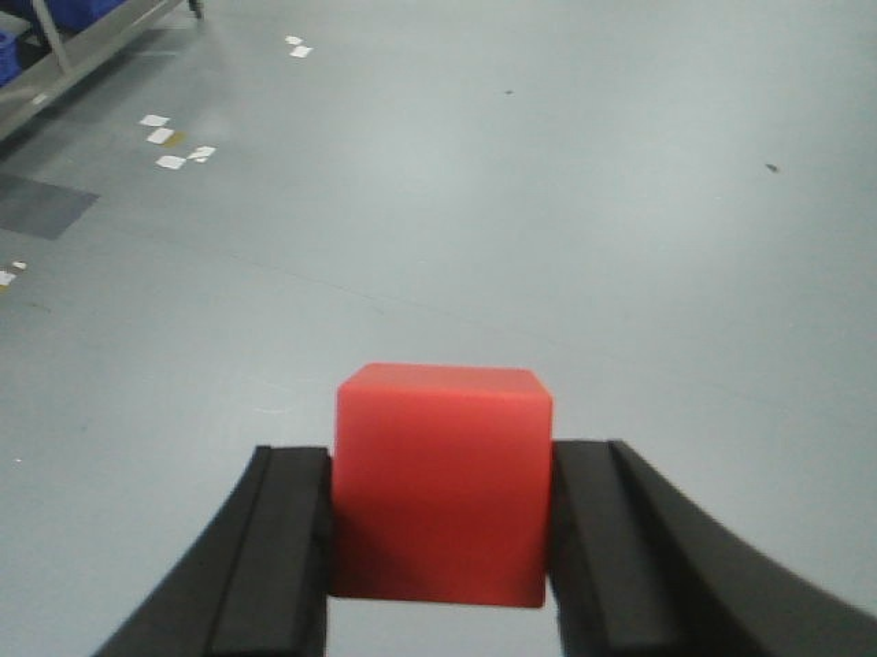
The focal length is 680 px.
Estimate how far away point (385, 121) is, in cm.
195.2
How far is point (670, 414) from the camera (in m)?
1.21
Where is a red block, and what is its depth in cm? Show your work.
Location: (443, 466)
Endpoints: (334, 479), (549, 489)
Apparent size = √((549 − 334)² + (489 − 479)²) = 215 px
Real size ≈ 3.6 cm
Depth = focal length × real size ÷ apparent size = 680 × 3.6 ÷ 215 = 11.4 cm
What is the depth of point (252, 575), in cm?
8.8
